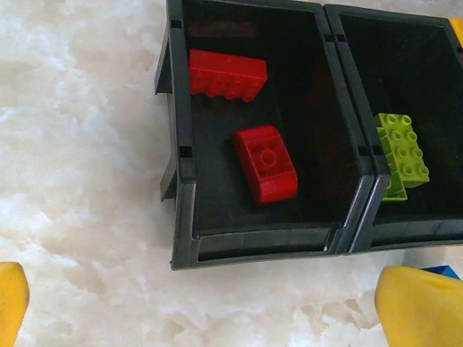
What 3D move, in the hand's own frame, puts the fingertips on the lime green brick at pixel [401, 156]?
right: 6.6 inches / down: 2.3 inches / forward: 7.6 inches
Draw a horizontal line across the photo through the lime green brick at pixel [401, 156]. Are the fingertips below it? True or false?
true
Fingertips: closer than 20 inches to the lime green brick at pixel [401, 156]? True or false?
true
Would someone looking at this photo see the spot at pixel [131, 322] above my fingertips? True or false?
false
